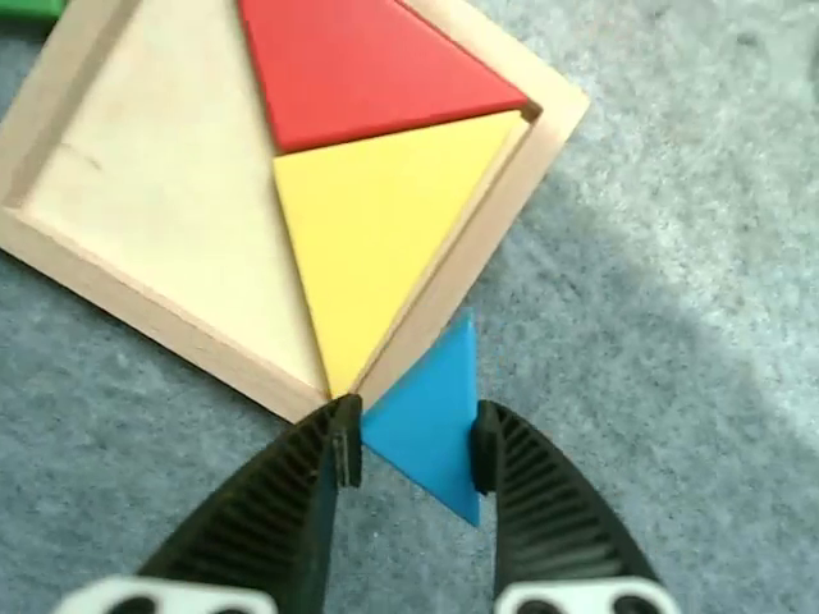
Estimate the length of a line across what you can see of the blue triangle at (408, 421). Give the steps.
Actual span ≈ 2.3 cm
Edge pixels: (362, 422), (473, 420)
Span in pixels = sqrt((473 - 362)^2 + (422 - 420)^2) = 111 px
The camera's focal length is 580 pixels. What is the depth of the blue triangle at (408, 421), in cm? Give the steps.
Distance = focal length * actual span / span in pixels = 580 * 2.3 / 111 = 12.0 cm
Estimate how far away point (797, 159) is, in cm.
17.7
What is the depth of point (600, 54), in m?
0.166
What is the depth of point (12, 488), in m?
0.164
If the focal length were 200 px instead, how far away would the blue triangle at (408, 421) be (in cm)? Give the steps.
Distance = focal length * actual span / span in pixels = 200 * 2.3 / 111 = 4.1 cm
